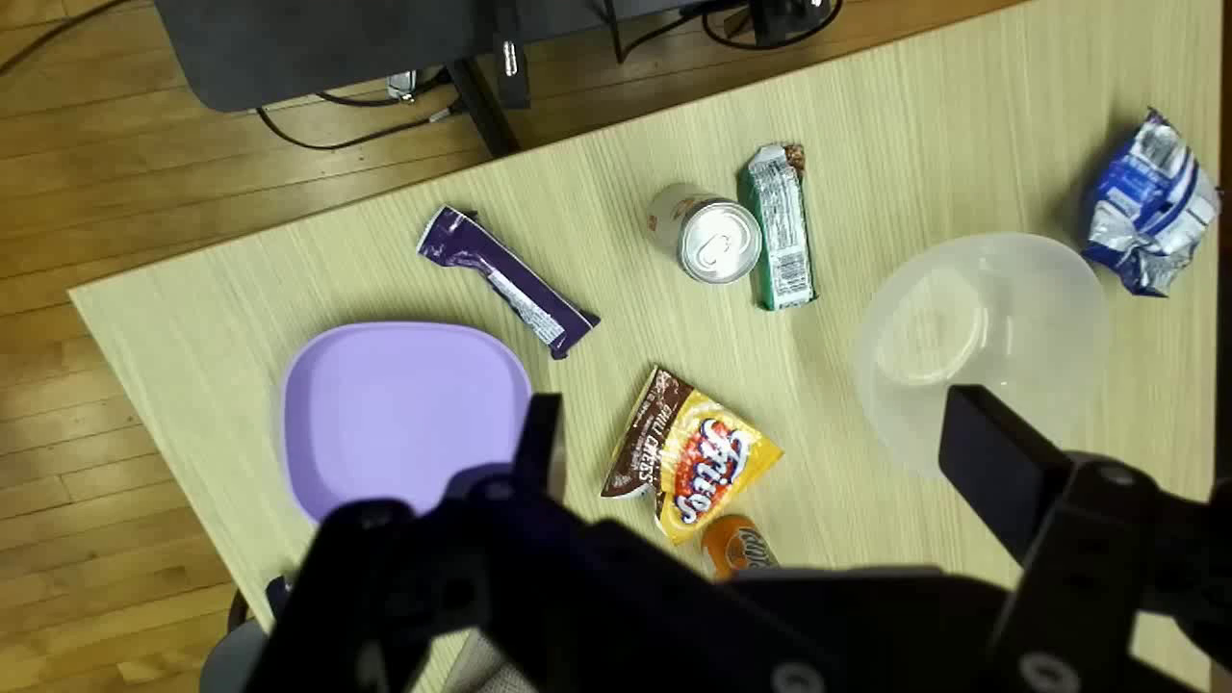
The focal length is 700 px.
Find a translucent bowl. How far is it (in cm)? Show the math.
Location: (986, 316)
Endpoints: (855, 381), (1106, 312)
Apparent span = sqrt((1106 - 855)**2 + (381 - 312)**2) = 260 px
Physical span ~ 22.1 cm
Depth = focal length * physical span / apparent span = 700 * 22.1 / 260 = 59.5 cm
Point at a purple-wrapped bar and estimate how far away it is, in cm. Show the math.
Location: (459, 243)
Endpoints: (429, 223), (579, 339)
Apparent span = sqrt((579 - 429)**2 + (339 - 223)**2) = 190 px
Physical span ~ 14.0 cm
Depth = focal length * physical span / apparent span = 700 * 14.0 / 190 = 51.6 cm
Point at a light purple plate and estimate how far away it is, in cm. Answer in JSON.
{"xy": [404, 391], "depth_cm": 55.2}
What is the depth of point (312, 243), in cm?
50.8
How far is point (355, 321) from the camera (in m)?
0.53
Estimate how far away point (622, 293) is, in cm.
55.9
